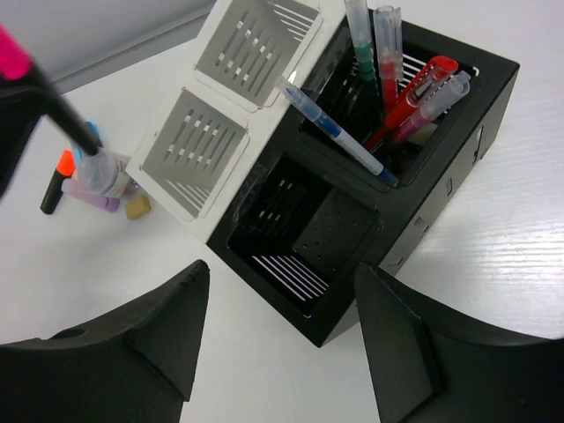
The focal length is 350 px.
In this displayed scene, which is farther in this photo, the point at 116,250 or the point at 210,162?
the point at 116,250

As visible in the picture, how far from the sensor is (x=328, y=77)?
0.218 meters

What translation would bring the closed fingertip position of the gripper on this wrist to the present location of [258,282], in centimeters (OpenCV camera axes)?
(-1.6, 2.1, 7.5)

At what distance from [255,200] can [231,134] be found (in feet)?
0.413

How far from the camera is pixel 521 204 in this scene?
0.275 metres

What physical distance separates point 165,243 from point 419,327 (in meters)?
0.400

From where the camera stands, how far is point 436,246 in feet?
0.981

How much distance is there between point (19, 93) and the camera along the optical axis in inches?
7.95

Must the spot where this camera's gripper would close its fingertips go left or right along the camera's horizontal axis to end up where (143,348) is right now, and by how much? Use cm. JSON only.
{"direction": "left", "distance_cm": 3.1}

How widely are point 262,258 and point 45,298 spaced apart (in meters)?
0.458

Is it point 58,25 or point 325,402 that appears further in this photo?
point 58,25

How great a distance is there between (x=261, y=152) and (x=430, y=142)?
0.107 meters

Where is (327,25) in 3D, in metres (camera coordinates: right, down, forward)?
(0.027, -0.122, 0.223)

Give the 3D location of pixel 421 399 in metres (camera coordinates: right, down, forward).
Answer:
(0.030, 0.041, 0.077)

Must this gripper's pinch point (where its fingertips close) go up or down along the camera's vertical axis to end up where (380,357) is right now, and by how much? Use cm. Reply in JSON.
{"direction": "down", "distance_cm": 2.2}

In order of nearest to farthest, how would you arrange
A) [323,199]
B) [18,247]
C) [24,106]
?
1. [24,106]
2. [323,199]
3. [18,247]

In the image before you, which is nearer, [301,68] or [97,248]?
[301,68]

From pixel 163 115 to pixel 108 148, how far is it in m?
0.276

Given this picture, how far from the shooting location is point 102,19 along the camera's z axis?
1.676 ft

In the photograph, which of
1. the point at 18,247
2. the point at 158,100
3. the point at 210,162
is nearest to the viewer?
the point at 210,162

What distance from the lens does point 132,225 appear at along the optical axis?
46.2cm

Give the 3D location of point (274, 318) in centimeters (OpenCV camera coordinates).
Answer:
(-1.2, 10.8, 35.8)

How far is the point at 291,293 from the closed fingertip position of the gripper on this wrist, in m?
0.084

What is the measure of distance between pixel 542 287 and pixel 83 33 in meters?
0.676

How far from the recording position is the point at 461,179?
0.261 m

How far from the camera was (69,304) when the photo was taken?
502 mm

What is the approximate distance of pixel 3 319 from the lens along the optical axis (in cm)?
57.2
